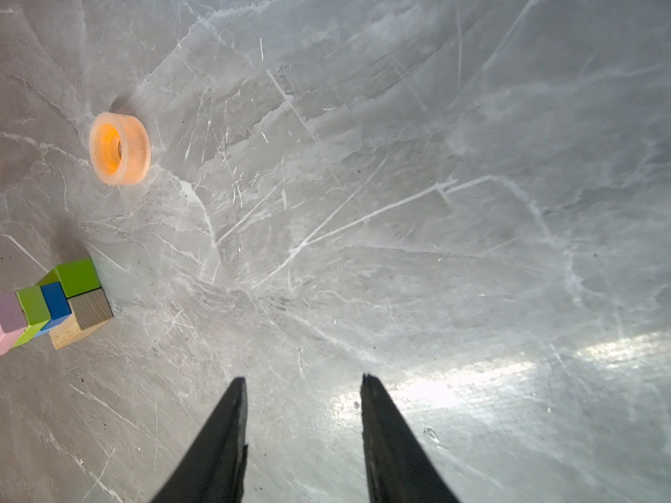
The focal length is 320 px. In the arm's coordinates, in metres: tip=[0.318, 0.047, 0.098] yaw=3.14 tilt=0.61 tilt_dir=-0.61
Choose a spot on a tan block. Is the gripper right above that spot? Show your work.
Tan block: at (83, 321)
Where the gripper would land: (382, 295)
Gap right in the picture ≈ -0.257 m
Gap up in the picture ≈ -0.061 m
Picture right, in the arm's axes = (cos(yaw), sin(yaw)) = (cos(3.14), sin(3.14)) = (-1.000, 0.002)
Picture up, in the arm's axes = (-sin(yaw), cos(yaw)) = (-0.002, -1.000)
Move = gap right * picture right + gap up * picture up = -0.257 * (-1.000, 0.002) + (-0.061) * (-0.002, -1.000) = (0.257, 0.060) m
Goal = tip + move = (0.318, 0.047) + (0.257, 0.060) = (0.575, 0.107) m
Length of the move = sqrt(0.257^2 + 0.060^2) = 0.264 m
Lined up (within 0.02 m)? 0.264 >= 0.02, so no
